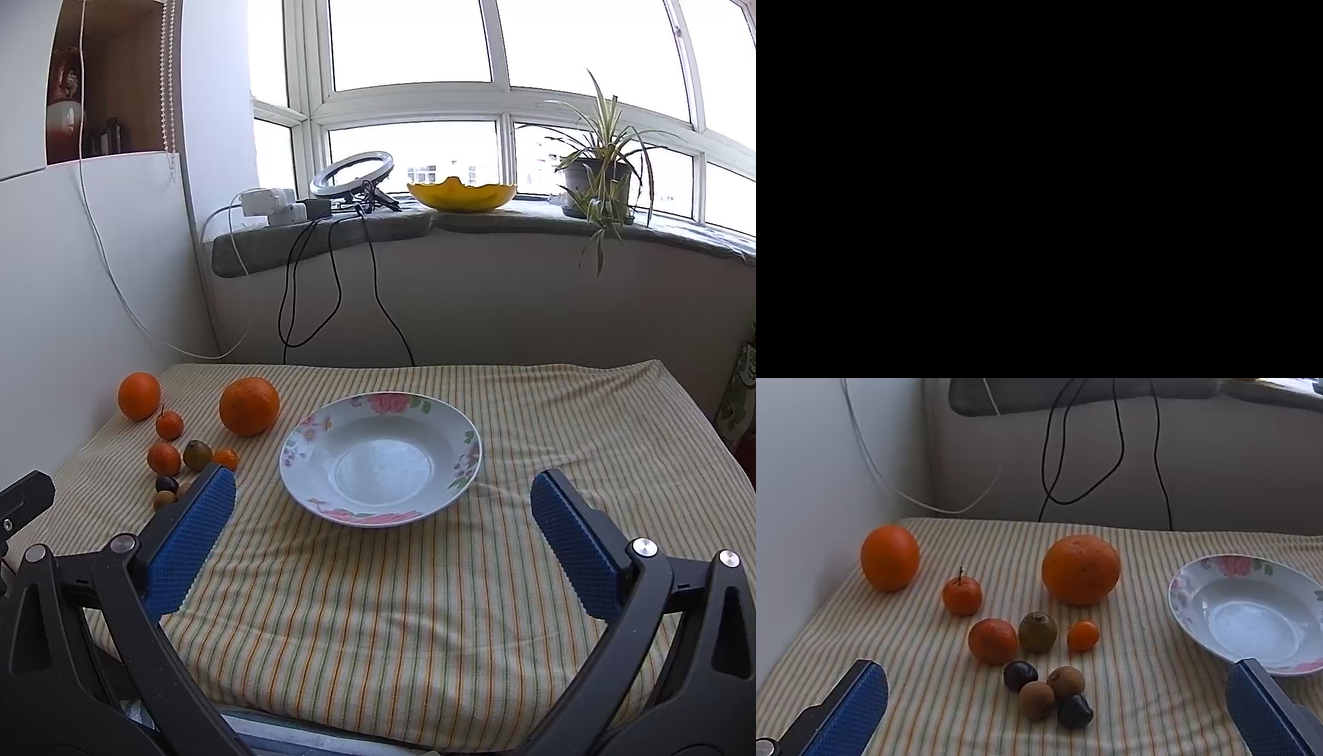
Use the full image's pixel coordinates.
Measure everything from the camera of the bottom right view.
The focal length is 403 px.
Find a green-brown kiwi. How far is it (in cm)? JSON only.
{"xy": [1038, 632], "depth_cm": 32.4}
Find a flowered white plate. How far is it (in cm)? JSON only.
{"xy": [1257, 613], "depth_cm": 35.9}
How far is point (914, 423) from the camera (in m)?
0.583
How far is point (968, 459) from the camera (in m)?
0.642
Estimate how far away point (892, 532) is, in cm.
39.5
